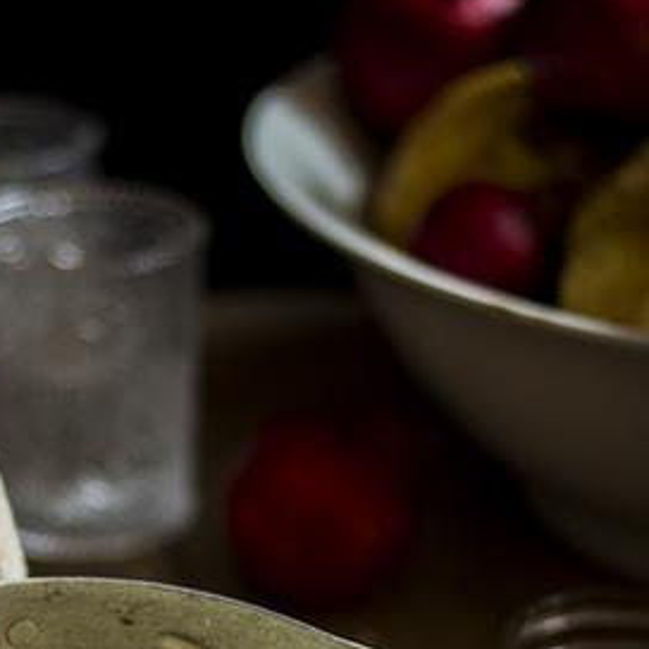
<question>At what distance from the camera does the clear drinking glass at x=89, y=361 appear? Measure in centimeters. Tell me briefly.</question>
<answer>Close to 107.6cm.</answer>
<question>I want to know how far the spot at pixel x=487, y=82 is from the camera. Measure in centimeters. Tell me briefly.</question>
<answer>The depth is 102.8cm.</answer>
<question>Range to the spot at pixel x=79, y=375? Measure in centimeters. Tell me briefly.</question>
<answer>It's 107.4cm away.</answer>
<question>Work out how far the spot at pixel x=110, y=435 is from the clear drinking glass at x=89, y=361. Measure in centimeters. Tell me briefly.</question>
<answer>Roughly 2.5cm.</answer>
<question>Depth reading at the spot at pixel x=110, y=435? Measure in centimeters. Tell me briefly.</question>
<answer>107.9cm or so.</answer>
<question>Estimate how far from the lens the spot at pixel x=175, y=385 is. Measure in centimeters. Tell me briefly.</question>
<answer>108.1cm, roughly.</answer>
